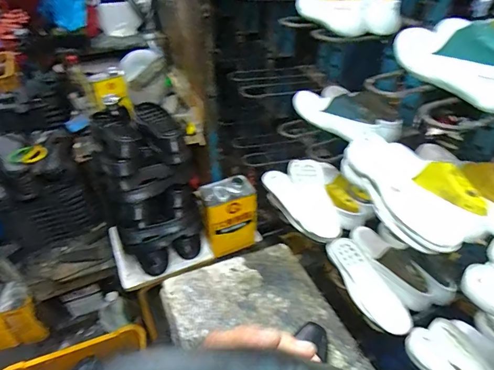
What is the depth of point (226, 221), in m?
1.108
